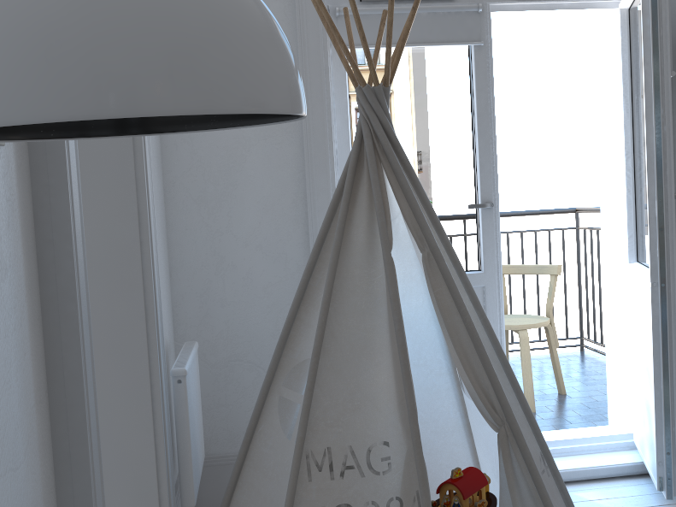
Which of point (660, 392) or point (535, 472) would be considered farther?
point (660, 392)

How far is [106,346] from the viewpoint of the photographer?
1.91m

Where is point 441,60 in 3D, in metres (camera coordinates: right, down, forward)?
(0.40, -0.75, 2.93)

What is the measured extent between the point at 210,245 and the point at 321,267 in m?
0.72

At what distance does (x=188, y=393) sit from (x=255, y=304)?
669 millimetres

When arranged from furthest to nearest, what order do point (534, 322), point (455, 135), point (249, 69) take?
point (534, 322), point (455, 135), point (249, 69)

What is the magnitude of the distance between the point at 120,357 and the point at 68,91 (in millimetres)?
1691

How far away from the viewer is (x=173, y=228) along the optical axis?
2.72 meters

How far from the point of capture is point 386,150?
6.77ft

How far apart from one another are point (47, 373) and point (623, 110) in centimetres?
255

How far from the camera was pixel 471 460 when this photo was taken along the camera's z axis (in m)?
2.58

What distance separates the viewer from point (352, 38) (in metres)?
2.21

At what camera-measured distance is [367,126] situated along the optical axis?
82.1 inches

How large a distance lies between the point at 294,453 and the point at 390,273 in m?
0.51

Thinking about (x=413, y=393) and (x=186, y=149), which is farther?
(x=186, y=149)

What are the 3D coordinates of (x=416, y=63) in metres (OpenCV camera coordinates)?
(0.30, -0.73, 2.92)

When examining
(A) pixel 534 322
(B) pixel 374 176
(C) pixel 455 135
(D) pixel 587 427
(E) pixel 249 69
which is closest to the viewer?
(E) pixel 249 69

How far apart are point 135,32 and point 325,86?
8.02 feet

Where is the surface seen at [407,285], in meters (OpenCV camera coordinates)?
(0.21, 0.10, 2.29)

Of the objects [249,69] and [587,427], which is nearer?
[249,69]

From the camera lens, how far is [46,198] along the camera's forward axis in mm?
1063

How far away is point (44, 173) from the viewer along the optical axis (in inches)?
41.8

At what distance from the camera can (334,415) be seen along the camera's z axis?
1929 millimetres
